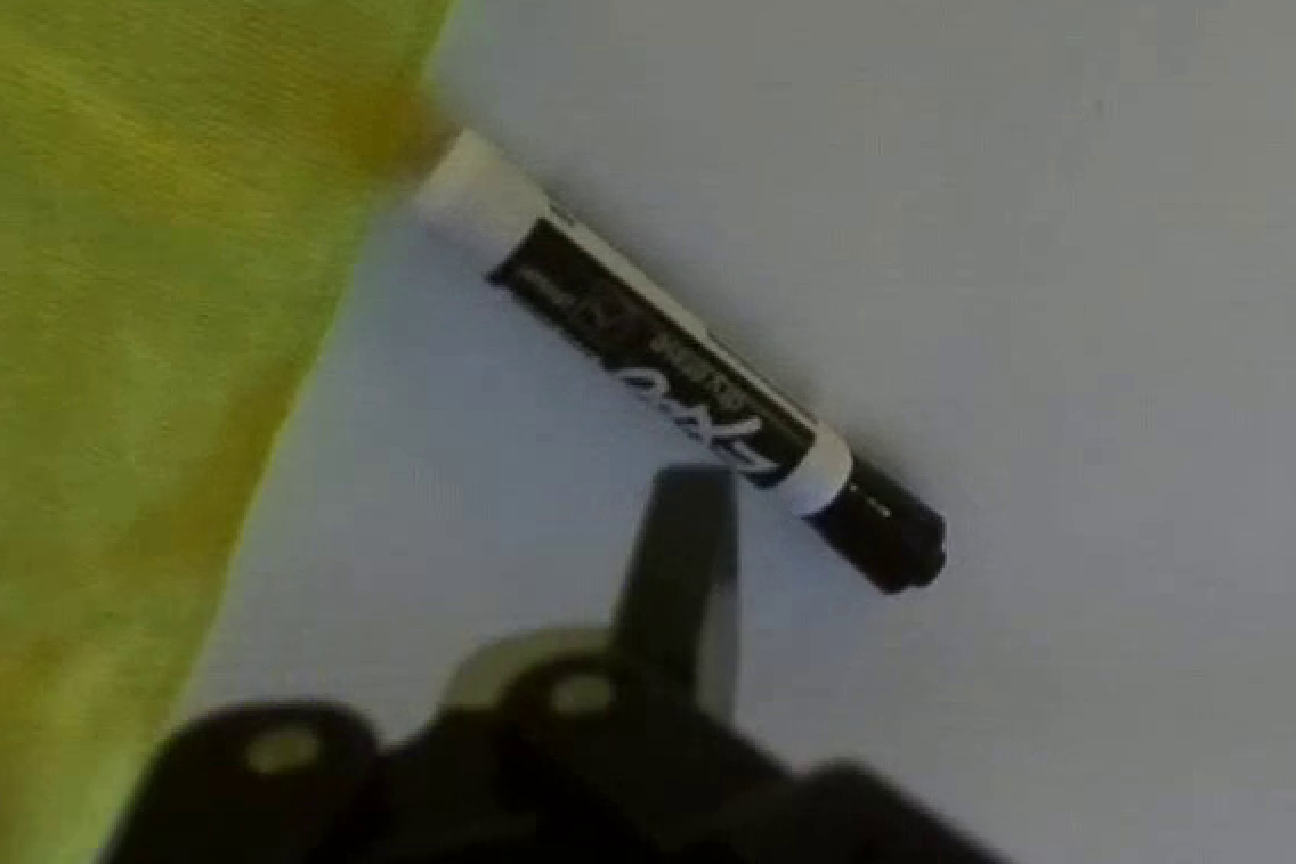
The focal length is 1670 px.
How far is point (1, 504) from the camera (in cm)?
30.2
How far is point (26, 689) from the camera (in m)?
0.322
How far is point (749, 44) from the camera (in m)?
0.278
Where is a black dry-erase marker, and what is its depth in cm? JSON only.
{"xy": [484, 206], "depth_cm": 27.4}
